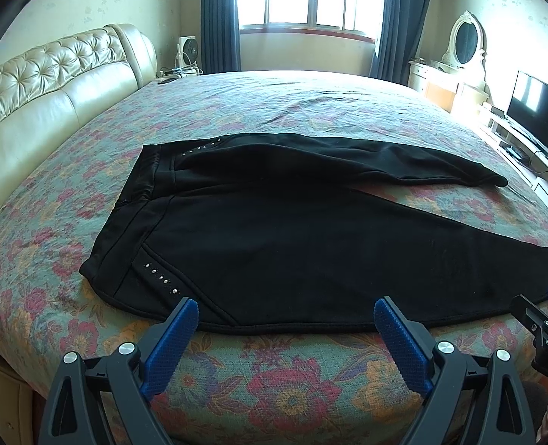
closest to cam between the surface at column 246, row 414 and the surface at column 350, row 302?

The surface at column 246, row 414.

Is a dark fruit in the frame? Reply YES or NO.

NO.

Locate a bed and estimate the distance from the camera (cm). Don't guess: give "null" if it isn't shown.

column 291, row 391, 15.6 cm

